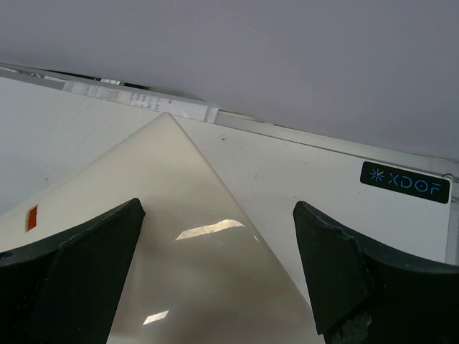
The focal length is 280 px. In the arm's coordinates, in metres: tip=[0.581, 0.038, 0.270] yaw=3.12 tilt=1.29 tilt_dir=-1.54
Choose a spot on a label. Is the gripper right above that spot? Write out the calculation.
Label: pixel (410, 183)
Spot straight below the gripper: (217, 207)
Gap right in the image ≈ 0.218 m
Gap up in the image ≈ 0.100 m
Image right, in the arm's axes = (cos(yaw), sin(yaw)) = (cos(3.12), sin(3.12)) = (-1.000, 0.022)
Image up, in the arm's axes = (-sin(yaw), cos(yaw)) = (-0.022, -1.000)
Move = gap right × image right + gap up × image up = 0.218 × (-1.000, 0.022) + 0.100 × (-0.022, -1.000) = (-0.220, -0.095) m
New position = tip + move = (0.581, 0.038) + (-0.220, -0.095) = (0.361, -0.057) m
Length of the move = √((-0.220)² + (-0.095)²) = 0.240 m
Lined up (within 0.02 m)? 0.240 ≥ 0.02, so no
